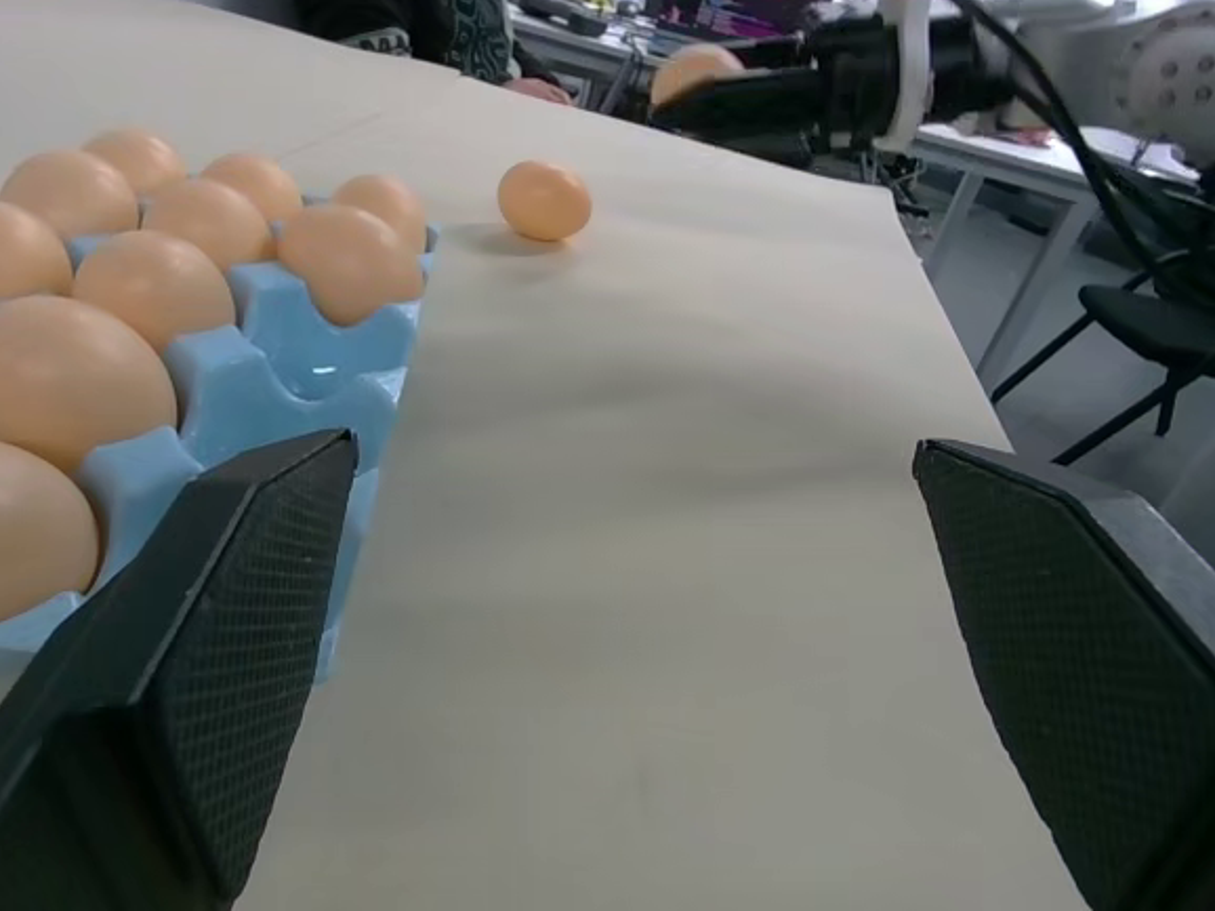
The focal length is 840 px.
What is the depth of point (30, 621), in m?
0.163
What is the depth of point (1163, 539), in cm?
7.0
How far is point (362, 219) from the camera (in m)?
0.268
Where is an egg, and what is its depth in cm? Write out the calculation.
Pixel: (59, 379)
Edge pixels: (24, 299), (89, 449)
Size in the image = √((89 - 24)² + (449 - 299)²) = 163 px
True size ≈ 3.8 cm
Distance from the camera = focal length · true size / size in the image = 840 · 3.8 / 163 = 19.6 cm
